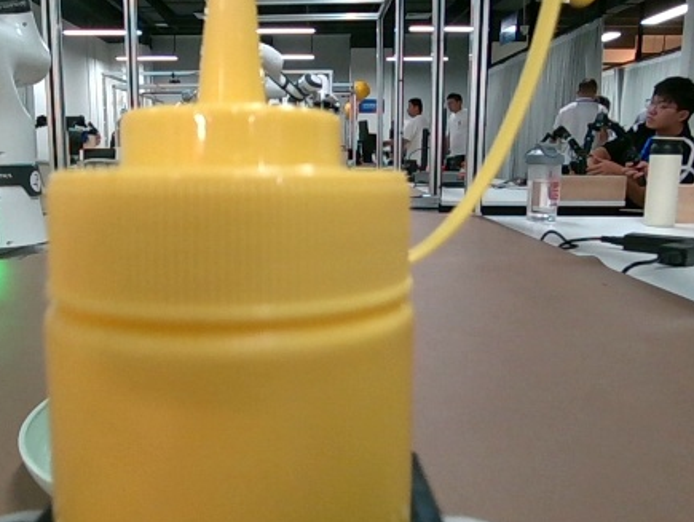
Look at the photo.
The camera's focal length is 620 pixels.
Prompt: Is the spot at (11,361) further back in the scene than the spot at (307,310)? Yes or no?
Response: Yes

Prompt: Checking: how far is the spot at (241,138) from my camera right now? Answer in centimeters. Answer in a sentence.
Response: Judging by eye, the spot at (241,138) is 8.4 cm from the camera.

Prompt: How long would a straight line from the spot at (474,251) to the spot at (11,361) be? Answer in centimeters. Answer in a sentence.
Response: The Euclidean distance from the spot at (474,251) to the spot at (11,361) measures 79.2 cm.

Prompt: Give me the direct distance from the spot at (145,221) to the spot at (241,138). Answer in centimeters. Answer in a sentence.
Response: The Euclidean distance from the spot at (145,221) to the spot at (241,138) measures 1.8 cm.

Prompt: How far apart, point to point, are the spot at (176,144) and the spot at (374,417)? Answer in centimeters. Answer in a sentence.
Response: Measured point to point, the spot at (176,144) and the spot at (374,417) are 4.9 cm apart.

